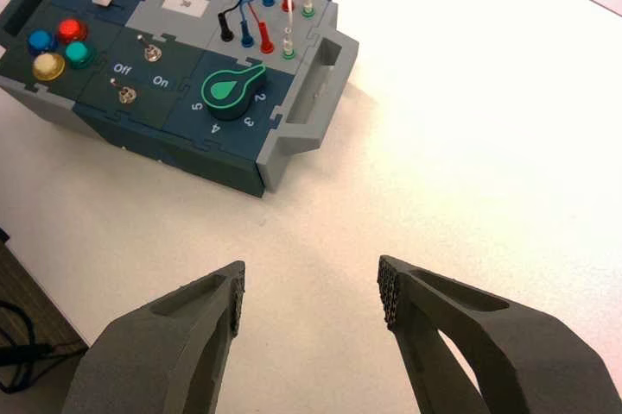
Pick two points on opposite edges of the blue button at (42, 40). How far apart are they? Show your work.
True size: about 2.8 cm
Opposite edges: (28, 45), (54, 37)
Apparent size = sqrt((54 - 28)^2 + (45 - 37)^2) = 27 px
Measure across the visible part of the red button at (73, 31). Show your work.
True size: about 2.9 cm
Opposite edges: (58, 31), (86, 31)
Apparent size = 86 - 58 = 28 px
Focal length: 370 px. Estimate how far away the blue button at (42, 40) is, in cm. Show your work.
Depth = focal length * true size / apparent size = 370 * 2.8 / 27 = 38.4 cm
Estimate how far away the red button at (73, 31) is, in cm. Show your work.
Depth = focal length * true size / apparent size = 370 * 2.9 / 28 = 38.3 cm
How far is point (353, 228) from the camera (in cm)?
39.6
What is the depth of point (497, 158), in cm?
40.7
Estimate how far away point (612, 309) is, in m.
0.35
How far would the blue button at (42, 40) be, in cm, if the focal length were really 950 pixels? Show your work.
Depth = focal length * true size / apparent size = 950 * 2.8 / 27 = 98.5 cm
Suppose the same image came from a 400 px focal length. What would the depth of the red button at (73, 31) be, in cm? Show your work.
Depth = focal length * true size / apparent size = 400 * 2.9 / 28 = 41.4 cm
